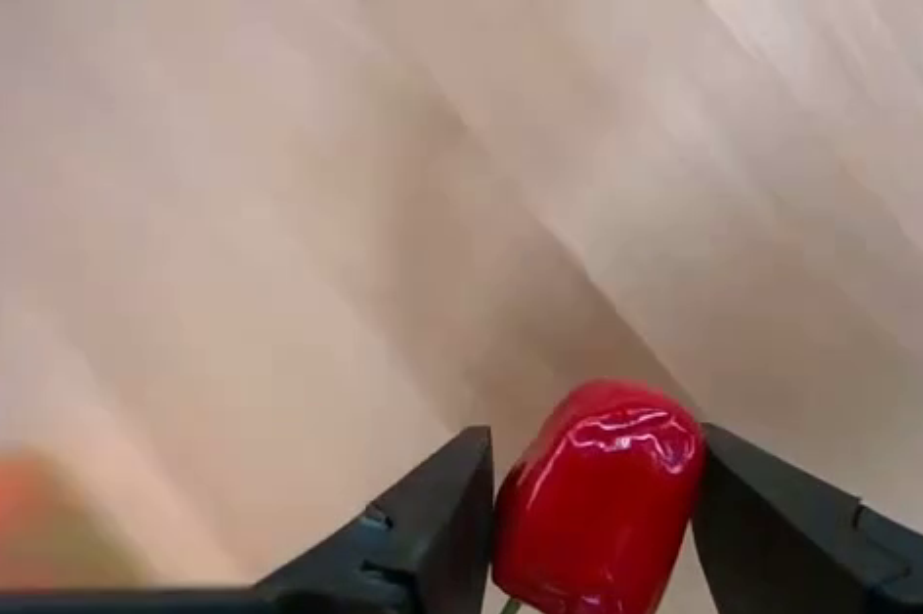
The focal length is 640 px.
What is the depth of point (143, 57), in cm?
16.2
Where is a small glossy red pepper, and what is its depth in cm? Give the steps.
Pixel: (601, 497)
Opposite edges: (495, 505), (684, 540)
Apparent span = √((684 - 495)² + (540 - 505)²) = 192 px
Physical span ≈ 2.8 cm
Depth = focal length · physical span / apparent span = 640 · 2.8 / 192 = 9.3 cm
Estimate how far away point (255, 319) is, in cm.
16.8
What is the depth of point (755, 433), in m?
0.128
